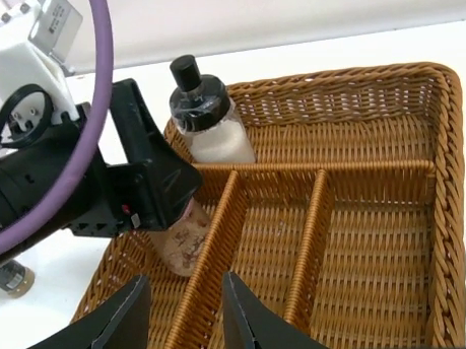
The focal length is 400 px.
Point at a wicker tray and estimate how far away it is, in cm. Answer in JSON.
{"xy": [340, 229], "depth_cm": 36.3}
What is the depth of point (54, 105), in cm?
23.5
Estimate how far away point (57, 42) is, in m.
0.235
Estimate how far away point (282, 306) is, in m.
0.343
